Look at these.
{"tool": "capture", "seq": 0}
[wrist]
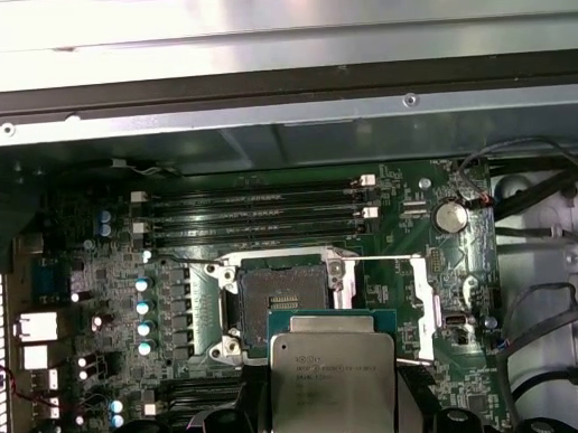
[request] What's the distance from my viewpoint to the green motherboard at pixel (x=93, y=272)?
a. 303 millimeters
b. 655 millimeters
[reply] a.
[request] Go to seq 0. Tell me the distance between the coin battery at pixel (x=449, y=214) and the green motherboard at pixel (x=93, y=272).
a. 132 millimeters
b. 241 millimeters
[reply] b.
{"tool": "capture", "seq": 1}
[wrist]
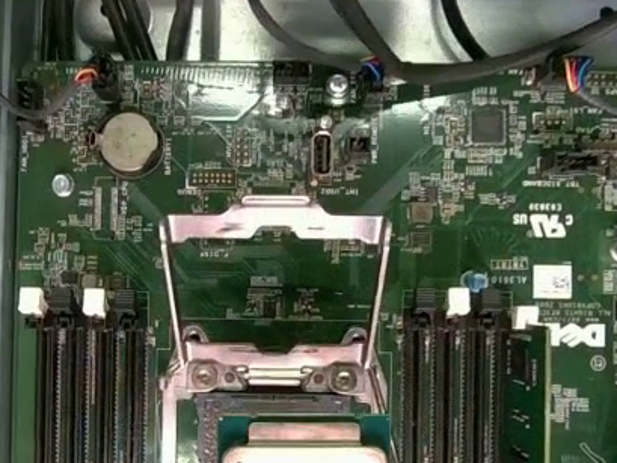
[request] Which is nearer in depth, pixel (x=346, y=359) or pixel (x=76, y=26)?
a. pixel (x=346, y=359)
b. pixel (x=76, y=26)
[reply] a.
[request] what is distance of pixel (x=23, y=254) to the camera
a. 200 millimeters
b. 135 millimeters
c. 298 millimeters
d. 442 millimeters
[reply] a.
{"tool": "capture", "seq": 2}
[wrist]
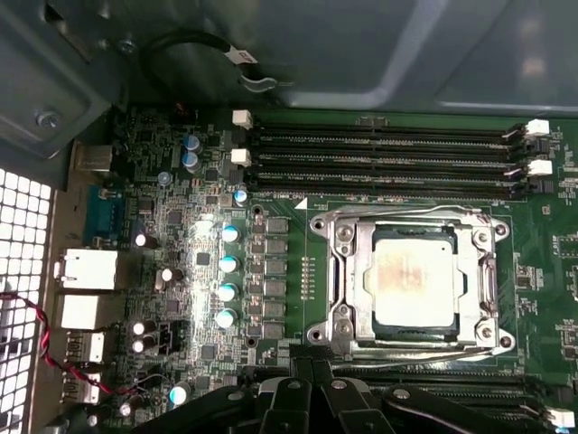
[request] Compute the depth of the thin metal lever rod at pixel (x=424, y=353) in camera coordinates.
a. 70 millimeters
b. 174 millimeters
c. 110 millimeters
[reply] b.
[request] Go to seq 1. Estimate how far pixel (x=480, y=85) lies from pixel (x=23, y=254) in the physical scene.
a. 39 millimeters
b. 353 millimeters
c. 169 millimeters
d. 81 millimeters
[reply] c.
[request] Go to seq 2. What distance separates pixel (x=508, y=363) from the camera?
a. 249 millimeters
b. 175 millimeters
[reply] b.
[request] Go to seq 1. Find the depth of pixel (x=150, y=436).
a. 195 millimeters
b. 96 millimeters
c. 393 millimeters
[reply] a.
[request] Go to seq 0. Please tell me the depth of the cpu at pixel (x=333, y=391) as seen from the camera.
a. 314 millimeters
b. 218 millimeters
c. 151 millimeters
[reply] c.
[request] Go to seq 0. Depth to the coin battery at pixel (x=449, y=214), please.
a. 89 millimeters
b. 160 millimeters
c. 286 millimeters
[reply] c.
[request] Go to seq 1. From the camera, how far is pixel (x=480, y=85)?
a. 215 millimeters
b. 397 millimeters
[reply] a.
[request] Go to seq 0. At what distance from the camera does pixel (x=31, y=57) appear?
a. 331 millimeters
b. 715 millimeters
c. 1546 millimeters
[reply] a.
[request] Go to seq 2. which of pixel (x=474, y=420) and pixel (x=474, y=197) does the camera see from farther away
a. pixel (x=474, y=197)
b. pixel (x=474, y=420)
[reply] a.
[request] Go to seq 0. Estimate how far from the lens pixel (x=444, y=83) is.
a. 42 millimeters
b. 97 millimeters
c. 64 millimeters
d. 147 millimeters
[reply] d.
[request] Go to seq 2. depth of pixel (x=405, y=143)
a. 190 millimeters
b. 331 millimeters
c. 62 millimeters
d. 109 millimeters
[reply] a.
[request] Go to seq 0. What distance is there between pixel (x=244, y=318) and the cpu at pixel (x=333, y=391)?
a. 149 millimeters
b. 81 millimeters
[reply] a.
